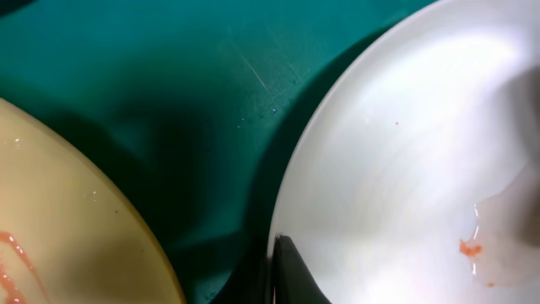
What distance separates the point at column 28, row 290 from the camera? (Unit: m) 0.09 meters.
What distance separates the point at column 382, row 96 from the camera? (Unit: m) 0.10 meters.
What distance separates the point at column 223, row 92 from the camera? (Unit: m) 0.10 meters.
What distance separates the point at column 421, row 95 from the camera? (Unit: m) 0.10 meters.
